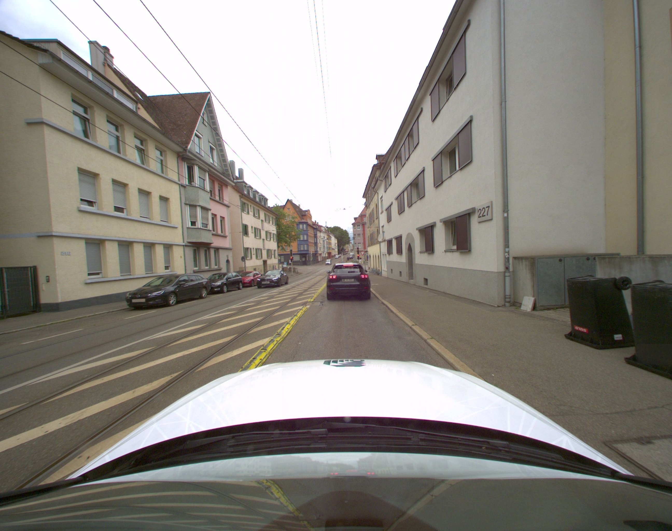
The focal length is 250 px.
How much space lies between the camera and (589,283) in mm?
3768

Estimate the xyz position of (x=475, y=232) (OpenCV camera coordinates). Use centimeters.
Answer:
(433, -98, 809)

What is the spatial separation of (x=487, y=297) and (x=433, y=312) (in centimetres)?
180

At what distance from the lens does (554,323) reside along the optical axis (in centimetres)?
508

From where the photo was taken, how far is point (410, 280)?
54.4 feet

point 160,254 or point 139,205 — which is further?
point 160,254

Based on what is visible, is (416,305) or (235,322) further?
(416,305)

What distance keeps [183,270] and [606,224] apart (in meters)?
22.7

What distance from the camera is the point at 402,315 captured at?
7207mm

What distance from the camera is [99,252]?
499 inches

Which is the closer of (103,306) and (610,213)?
(610,213)

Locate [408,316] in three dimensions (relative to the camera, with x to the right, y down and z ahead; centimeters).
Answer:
(190, 146, 707)

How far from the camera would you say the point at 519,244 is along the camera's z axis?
704cm

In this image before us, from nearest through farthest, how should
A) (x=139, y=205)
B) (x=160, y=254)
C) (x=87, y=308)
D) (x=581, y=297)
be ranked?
1. (x=581, y=297)
2. (x=87, y=308)
3. (x=139, y=205)
4. (x=160, y=254)

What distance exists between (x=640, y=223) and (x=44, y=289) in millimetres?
20272

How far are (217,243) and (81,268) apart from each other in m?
13.1

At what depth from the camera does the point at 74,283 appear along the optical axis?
11194 millimetres

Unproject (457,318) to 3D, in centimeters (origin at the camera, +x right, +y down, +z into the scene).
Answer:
(296, 135, 635)

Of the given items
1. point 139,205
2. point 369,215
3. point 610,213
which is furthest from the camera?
point 369,215

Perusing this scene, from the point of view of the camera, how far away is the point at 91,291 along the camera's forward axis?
11.9 m

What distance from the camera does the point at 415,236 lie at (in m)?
14.6

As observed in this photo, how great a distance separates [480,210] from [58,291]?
1665 centimetres

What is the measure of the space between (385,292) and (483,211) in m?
6.77
